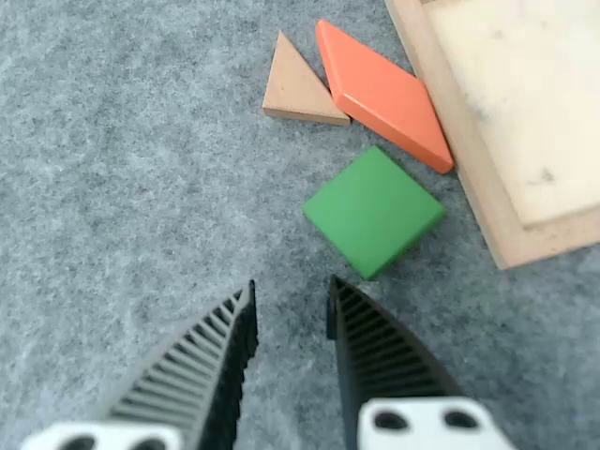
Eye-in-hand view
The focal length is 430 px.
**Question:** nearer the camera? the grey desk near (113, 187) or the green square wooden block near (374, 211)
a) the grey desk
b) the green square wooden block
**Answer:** b)

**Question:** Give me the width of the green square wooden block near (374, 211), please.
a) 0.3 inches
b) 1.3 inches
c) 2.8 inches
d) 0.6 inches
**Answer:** b)

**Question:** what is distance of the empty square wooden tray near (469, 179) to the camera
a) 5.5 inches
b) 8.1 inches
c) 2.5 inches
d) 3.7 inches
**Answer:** a)

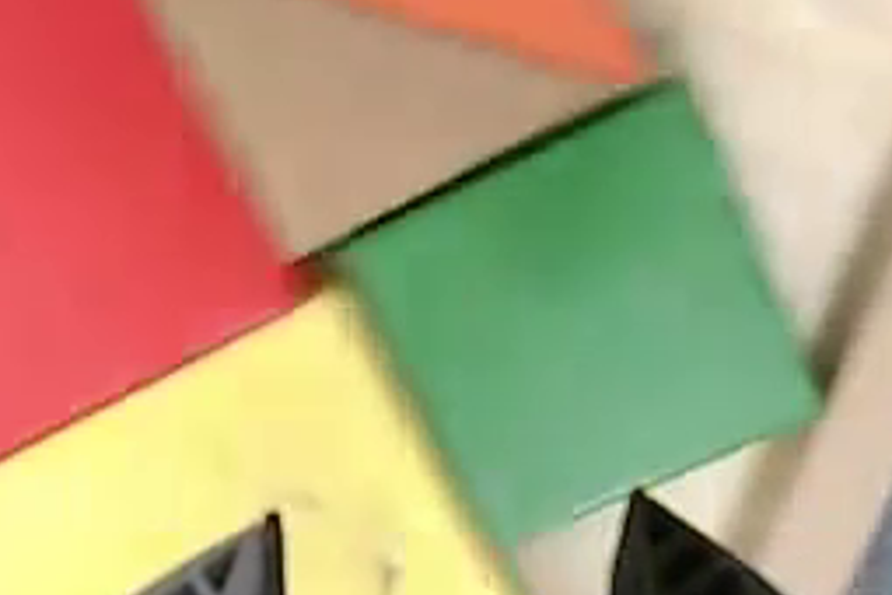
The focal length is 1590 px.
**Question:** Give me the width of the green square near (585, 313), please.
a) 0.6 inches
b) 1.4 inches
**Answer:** b)

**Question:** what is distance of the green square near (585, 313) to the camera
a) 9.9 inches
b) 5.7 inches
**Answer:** b)

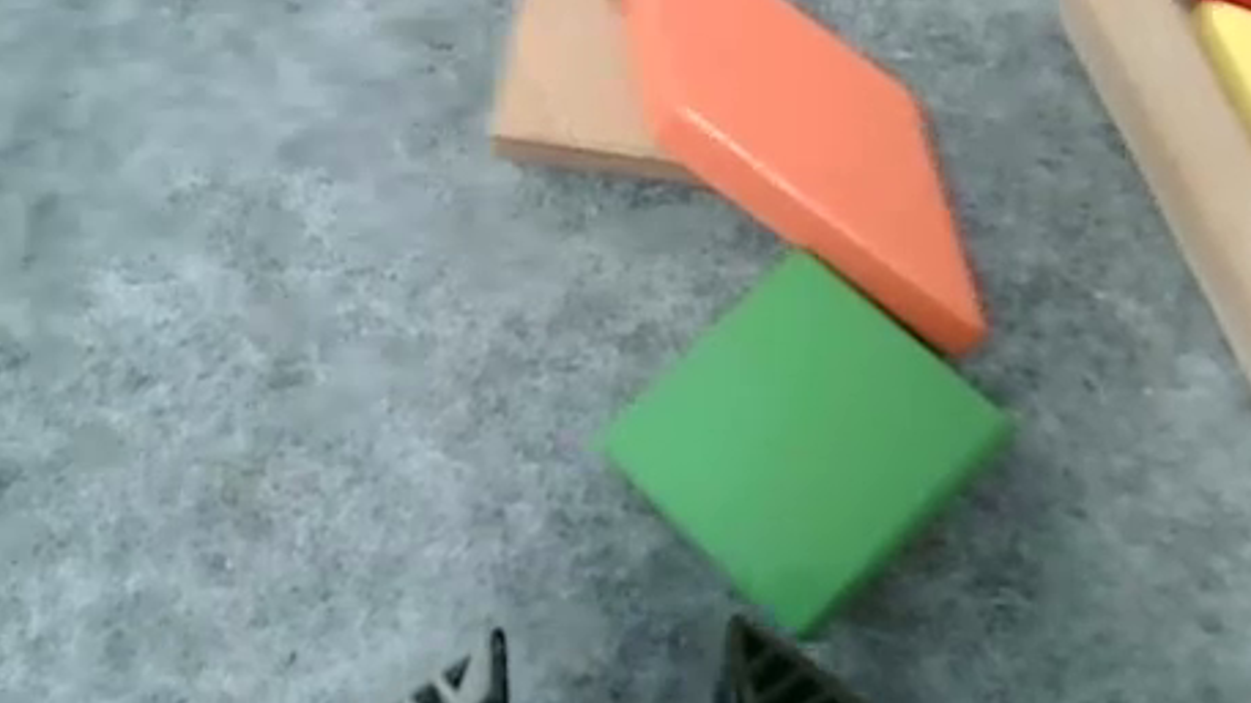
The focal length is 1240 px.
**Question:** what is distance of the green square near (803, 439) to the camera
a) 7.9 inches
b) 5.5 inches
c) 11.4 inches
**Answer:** b)

